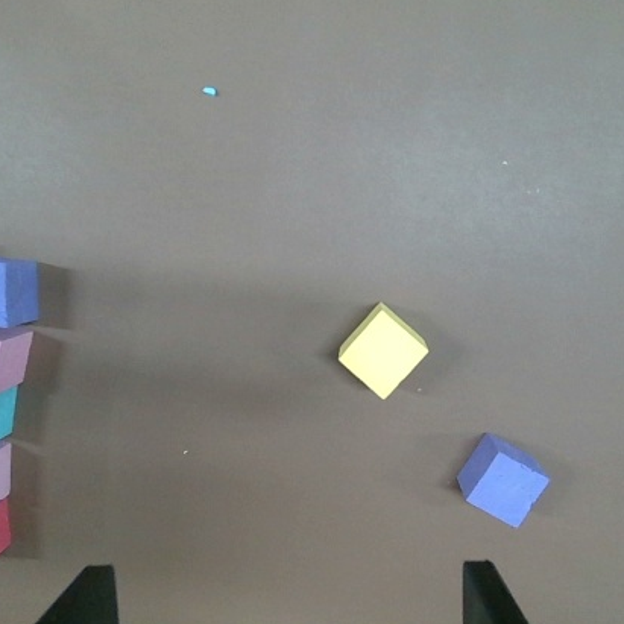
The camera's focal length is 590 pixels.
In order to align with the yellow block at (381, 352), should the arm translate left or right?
right

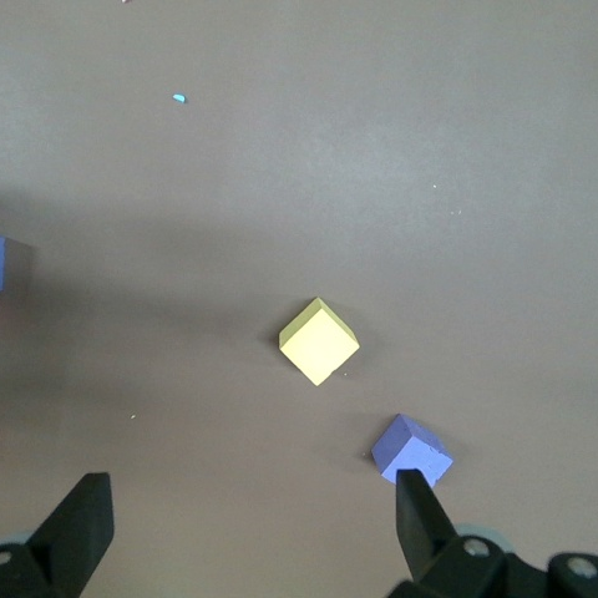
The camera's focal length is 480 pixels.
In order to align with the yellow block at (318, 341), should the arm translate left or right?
right

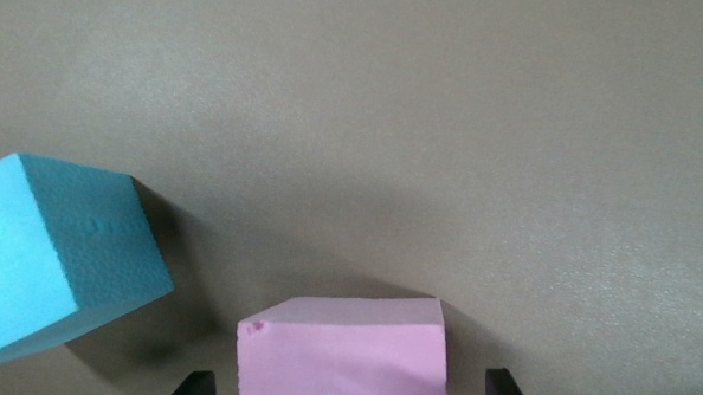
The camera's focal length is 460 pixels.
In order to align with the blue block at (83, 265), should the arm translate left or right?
left

